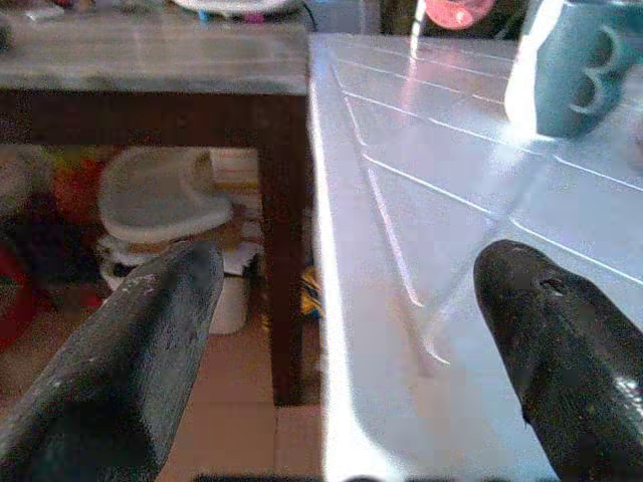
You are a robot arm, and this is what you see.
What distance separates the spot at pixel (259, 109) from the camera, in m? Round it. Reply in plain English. From the viewpoint of this photo, the spot at pixel (259, 109) is 0.46 meters away.
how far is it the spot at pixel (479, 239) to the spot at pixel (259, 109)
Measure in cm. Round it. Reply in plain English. The spot at pixel (259, 109) lies at a distance from the spot at pixel (479, 239) of about 35 centimeters.
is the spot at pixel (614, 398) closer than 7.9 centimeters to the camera yes
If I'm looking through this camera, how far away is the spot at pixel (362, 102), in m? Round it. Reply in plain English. In camera coordinates, the spot at pixel (362, 102) has a depth of 0.36 meters.
